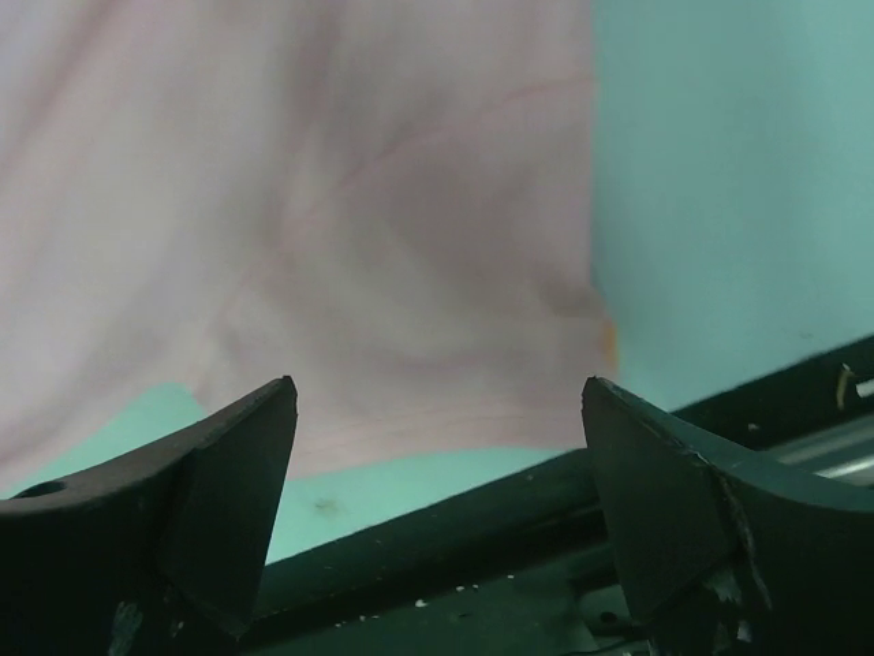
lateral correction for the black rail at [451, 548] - Right: 5 mm.
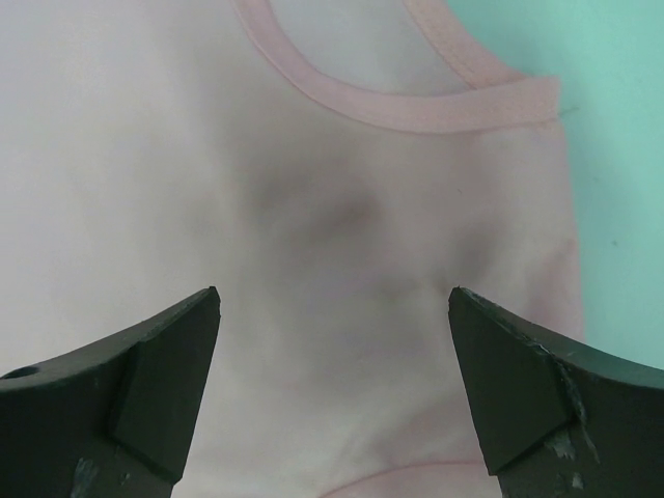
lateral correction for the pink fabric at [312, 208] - Left: 8 mm.
